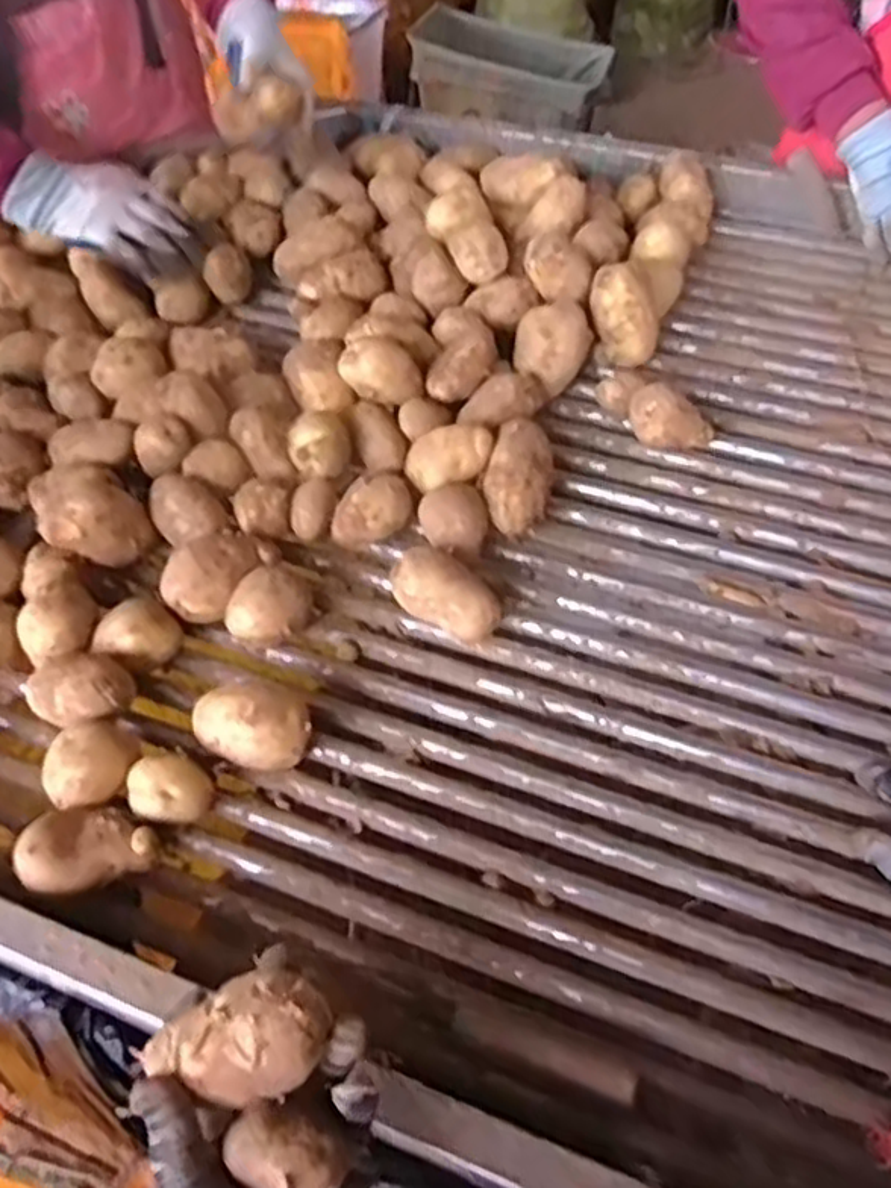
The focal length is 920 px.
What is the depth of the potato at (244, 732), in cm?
62.9
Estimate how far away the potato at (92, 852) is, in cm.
58.5
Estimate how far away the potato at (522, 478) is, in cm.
75.8
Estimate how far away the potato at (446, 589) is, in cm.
69.4
